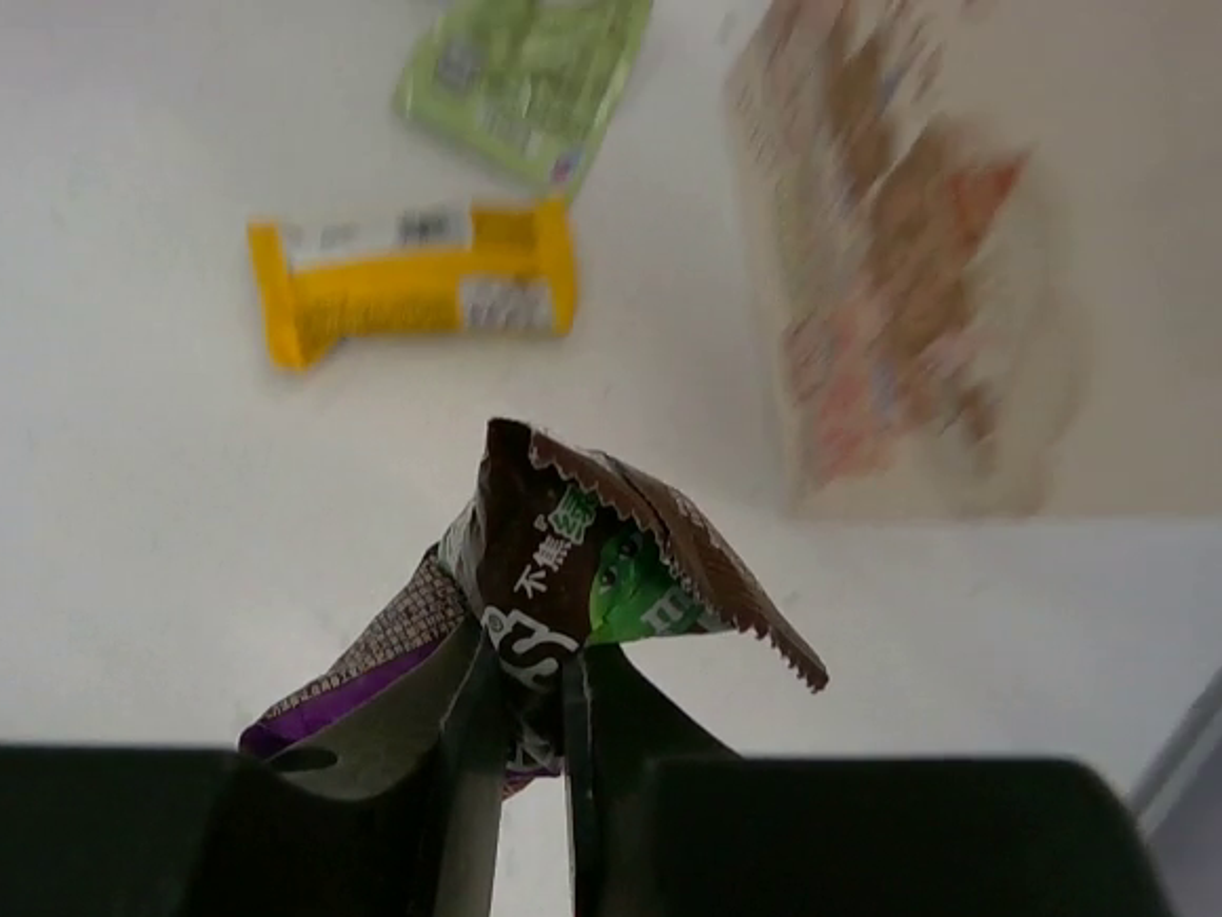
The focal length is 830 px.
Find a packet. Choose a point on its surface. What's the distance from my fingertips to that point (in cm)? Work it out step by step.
Where the fingertips would meet: pixel (538, 610), depth: about 14.9 cm
Packet: pixel (481, 264), depth: about 34.8 cm
Forward = object depth - fingertip depth = 34.8 - 14.9 = 19.9 cm
Right of the fingertips: about -3.3 cm
Down from the fingertips: about -12.4 cm
Total distance = sqrt(forward^2 + right^2 + down^2) = sqrt(19.9^2 + (-3.3)^2 + (-12.4)^2) = 23.7 cm
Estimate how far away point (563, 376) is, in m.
0.371
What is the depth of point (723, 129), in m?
0.383
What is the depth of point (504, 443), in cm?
12.3
